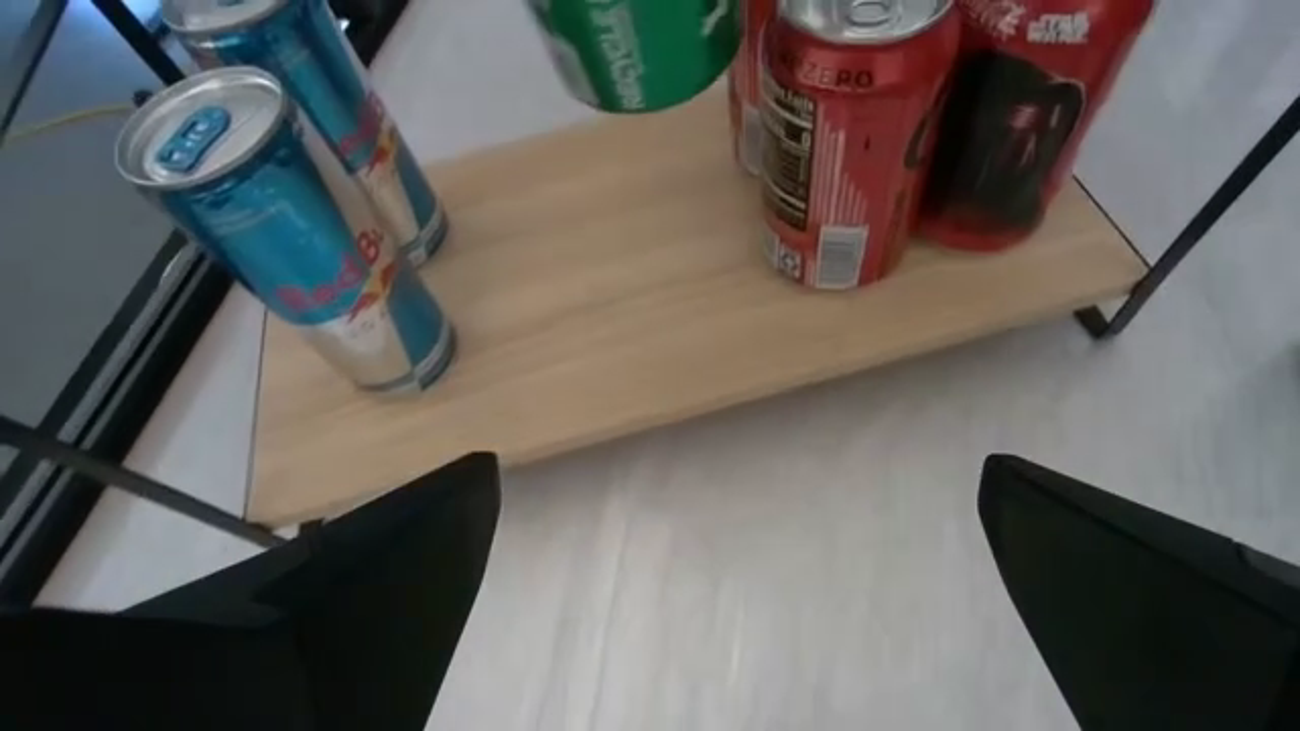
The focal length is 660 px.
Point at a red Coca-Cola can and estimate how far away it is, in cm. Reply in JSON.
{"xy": [860, 53], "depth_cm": 19.4}
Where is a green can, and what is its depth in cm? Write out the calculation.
Position in the image: (642, 51)
Opposite edges: (553, 56), (732, 56)
Apparent size = 732 - 553 = 179 px
True size: about 5.1 cm
Depth = focal length * true size / apparent size = 660 * 5.1 / 179 = 18.8 cm
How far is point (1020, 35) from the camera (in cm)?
20.5
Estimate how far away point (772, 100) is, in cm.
22.3
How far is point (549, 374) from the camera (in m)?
0.289
